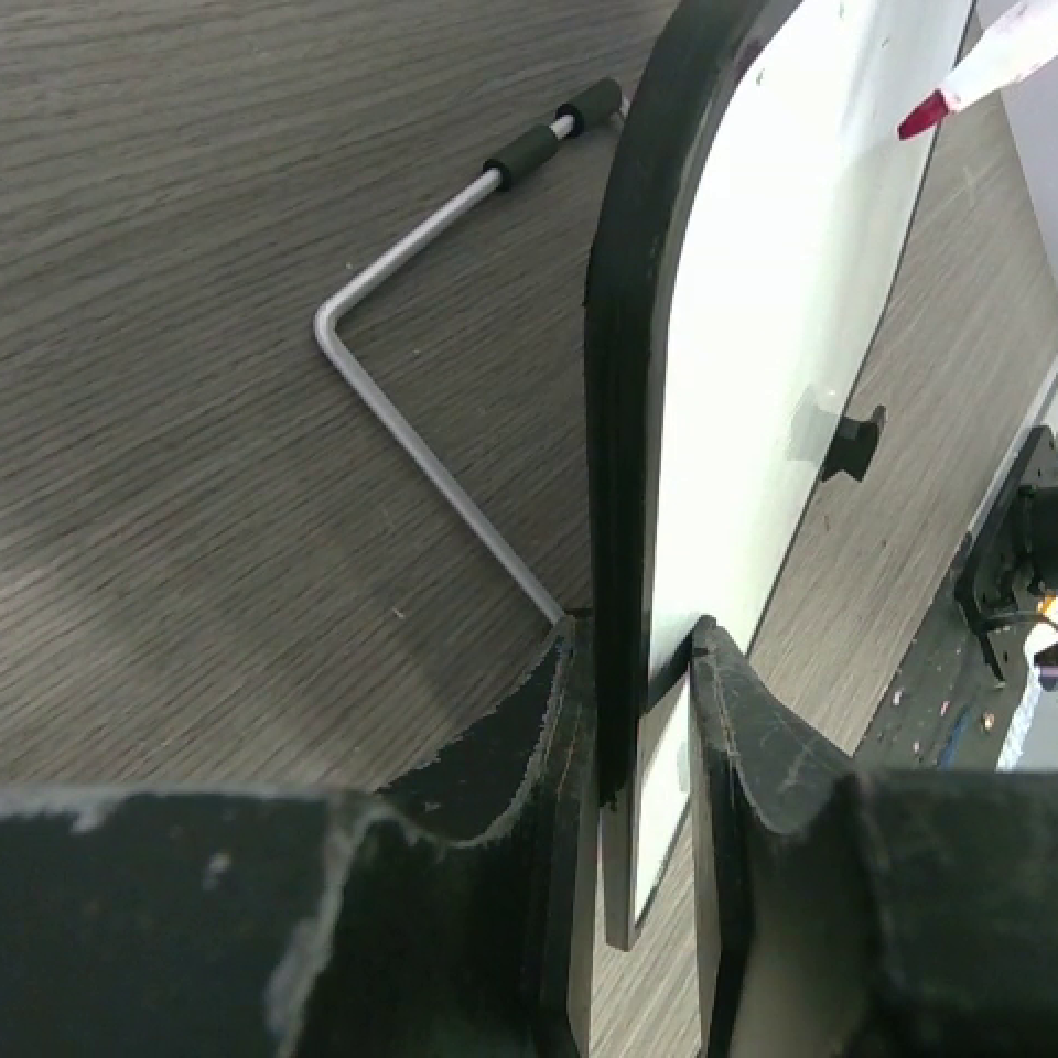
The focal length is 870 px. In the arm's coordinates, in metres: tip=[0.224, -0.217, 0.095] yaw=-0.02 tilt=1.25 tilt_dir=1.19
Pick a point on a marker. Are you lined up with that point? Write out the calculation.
Marker: at (1034, 31)
Where the gripper would land, going straight down: (384, 664)
Offset right in the picture ≈ -0.009 m (measured in the arm's xy plane; from this camera angle, the point appears right of the landing spot)
Offset up in the picture ≈ 0.070 m
Picture right, in the arm's axes = (cos(yaw), sin(yaw)) = (cos(-0.02), sin(-0.02)) = (1.000, -0.020)
Picture up, in the arm's axes = (-sin(yaw), cos(yaw)) = (0.020, 1.000)
Move = offset right × picture right + offset up × picture up = -0.009 × (1.000, -0.020) + 0.070 × (0.020, 1.000) = (-0.008, 0.070) m
Goal = tip + move = (0.224, -0.217) + (-0.008, 0.070) = (0.216, -0.147) m
Length of the move = √((-0.008)² + 0.070²) = 0.070 m
Lined up (within 0.02 m)? 0.070 ≥ 0.02, so no
